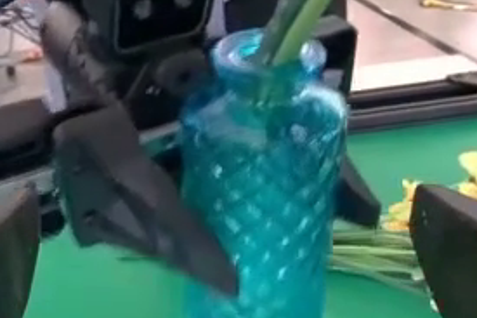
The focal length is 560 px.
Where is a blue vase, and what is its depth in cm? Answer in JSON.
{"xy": [264, 119], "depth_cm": 16.6}
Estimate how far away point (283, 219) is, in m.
0.170
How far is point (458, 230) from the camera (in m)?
0.091
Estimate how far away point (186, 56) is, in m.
0.243
